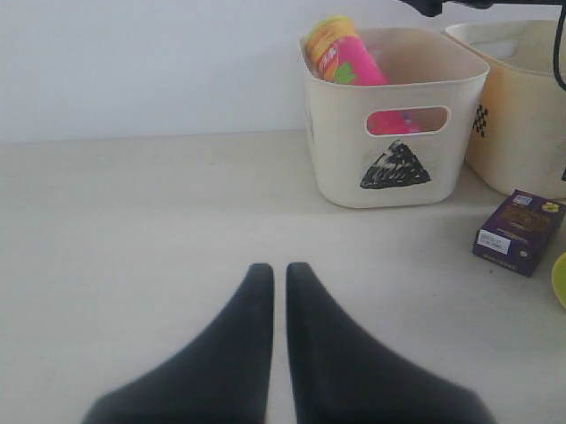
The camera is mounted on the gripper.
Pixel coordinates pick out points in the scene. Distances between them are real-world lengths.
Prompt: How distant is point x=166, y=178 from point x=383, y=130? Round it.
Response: 11 in

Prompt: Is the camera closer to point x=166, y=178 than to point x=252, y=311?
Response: no

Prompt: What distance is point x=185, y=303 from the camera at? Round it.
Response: 15 in

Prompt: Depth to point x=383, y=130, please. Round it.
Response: 17 in

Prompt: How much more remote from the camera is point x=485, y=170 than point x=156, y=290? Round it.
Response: 4 in

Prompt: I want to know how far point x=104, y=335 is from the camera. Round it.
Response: 14 in

